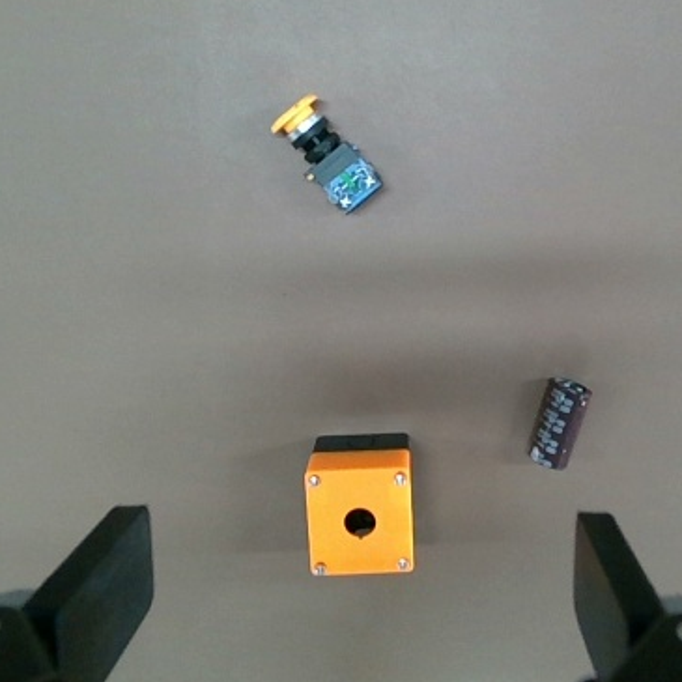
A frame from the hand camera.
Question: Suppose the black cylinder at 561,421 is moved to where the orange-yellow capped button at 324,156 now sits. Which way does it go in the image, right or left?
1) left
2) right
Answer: 1) left

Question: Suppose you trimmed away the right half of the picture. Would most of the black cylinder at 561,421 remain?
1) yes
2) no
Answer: 2) no

